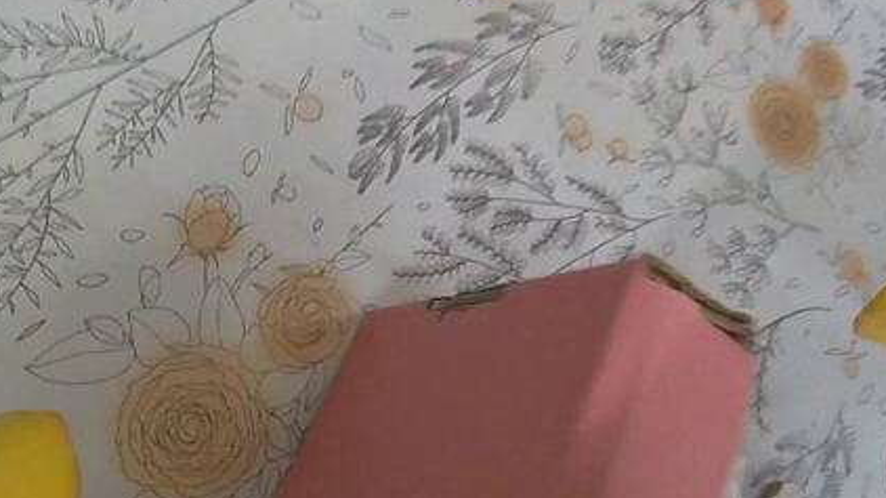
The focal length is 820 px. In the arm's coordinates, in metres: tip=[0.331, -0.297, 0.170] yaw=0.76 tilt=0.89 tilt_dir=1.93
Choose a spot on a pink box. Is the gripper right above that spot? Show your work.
Pink box: pixel (511, 475)
Where the gripper would land: (242, 439)
Offset right in the picture ≈ 0.022 m
Offset up in the picture ≈ -0.006 m
Picture right, in the arm's axes = (cos(yaw), sin(yaw)) = (cos(0.76), sin(0.76)) = (0.725, 0.689)
Picture up, in the arm's axes = (-sin(yaw), cos(yaw)) = (-0.689, 0.725)
Move = offset right · picture right + offset up · picture up = 0.022 · (0.725, 0.689) + (-0.006) · (-0.689, 0.725) = (0.020, 0.011) m
New position = tip + move = (0.331, -0.297) + (0.020, 0.011) = (0.351, -0.286) m
Length of the move = √(0.020² + 0.011²) = 0.023 m
Lined up (within 0.02 m)? 0.023 ≥ 0.02, so no
